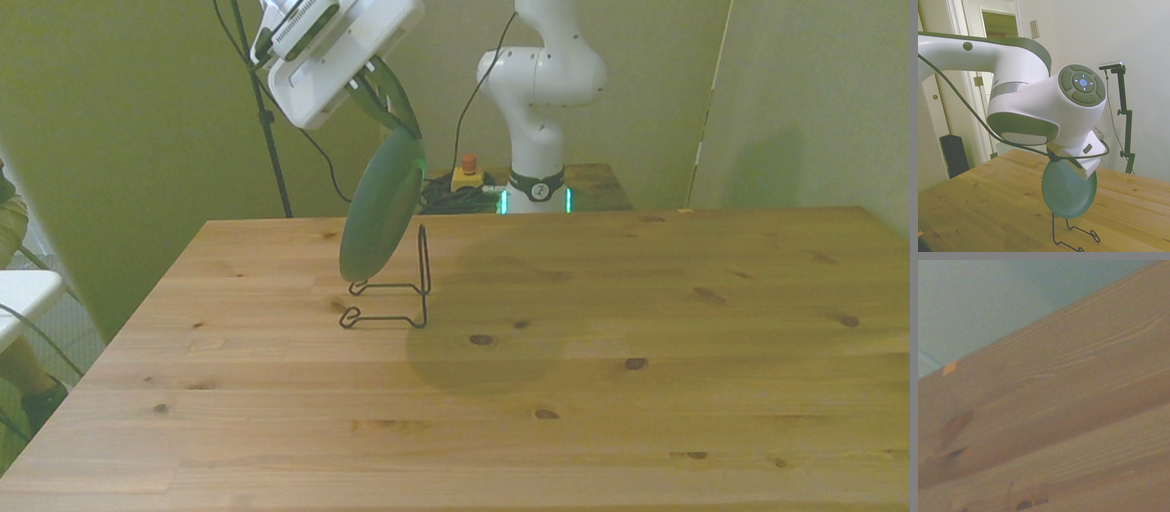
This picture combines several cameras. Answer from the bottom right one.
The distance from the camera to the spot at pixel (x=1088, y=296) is 26.7in.
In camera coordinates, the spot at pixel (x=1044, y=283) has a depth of 43.3in.
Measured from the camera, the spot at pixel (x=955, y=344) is 49.1in away.
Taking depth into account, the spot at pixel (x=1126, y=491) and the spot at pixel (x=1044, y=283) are 25.2in apart.
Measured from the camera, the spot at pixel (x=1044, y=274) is 42.7in away.
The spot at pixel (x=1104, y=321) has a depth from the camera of 25.2in.
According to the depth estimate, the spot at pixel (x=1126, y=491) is 20.3in from the camera.
